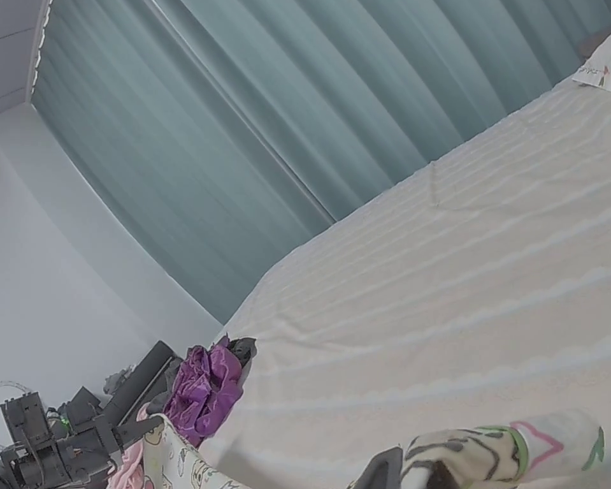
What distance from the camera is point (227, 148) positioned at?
1.75 meters

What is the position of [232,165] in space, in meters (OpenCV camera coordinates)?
(-0.394, -0.419, 1.789)

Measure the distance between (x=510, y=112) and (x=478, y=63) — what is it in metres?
0.23

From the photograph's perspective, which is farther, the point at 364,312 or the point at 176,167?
the point at 176,167

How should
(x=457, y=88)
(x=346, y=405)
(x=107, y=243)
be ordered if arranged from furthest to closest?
(x=107, y=243) > (x=457, y=88) > (x=346, y=405)

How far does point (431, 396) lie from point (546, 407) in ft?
0.35

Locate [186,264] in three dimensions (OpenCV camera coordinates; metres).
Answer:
(-0.888, 0.139, 2.482)

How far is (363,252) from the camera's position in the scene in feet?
2.48

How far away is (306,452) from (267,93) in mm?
1500

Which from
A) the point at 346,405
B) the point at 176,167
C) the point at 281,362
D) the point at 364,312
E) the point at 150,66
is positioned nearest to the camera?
the point at 346,405

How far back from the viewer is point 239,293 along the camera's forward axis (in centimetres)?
235.7

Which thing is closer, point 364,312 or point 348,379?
point 348,379

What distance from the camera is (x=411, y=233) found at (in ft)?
2.03

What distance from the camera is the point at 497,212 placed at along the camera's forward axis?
41.7cm

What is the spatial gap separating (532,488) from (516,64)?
1324 millimetres

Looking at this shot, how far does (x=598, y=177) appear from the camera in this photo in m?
0.28

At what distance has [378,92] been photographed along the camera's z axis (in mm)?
1268

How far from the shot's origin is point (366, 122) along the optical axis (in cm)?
135.4

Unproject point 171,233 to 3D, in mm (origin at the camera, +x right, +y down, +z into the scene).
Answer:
(-952, -90, 2358)

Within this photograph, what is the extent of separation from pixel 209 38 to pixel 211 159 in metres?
0.62

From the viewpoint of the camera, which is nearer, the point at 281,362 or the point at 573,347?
the point at 573,347

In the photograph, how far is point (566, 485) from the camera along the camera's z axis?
110 mm

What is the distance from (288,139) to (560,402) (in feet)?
5.10
